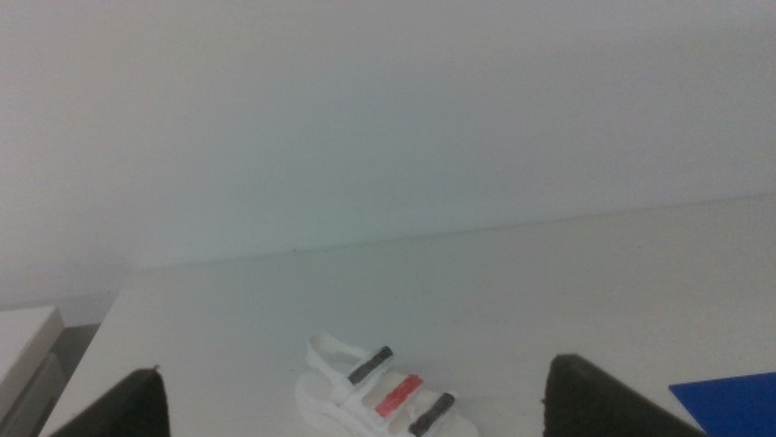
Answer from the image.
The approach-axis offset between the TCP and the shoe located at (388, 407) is 0.20 meters.
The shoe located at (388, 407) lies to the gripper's right.
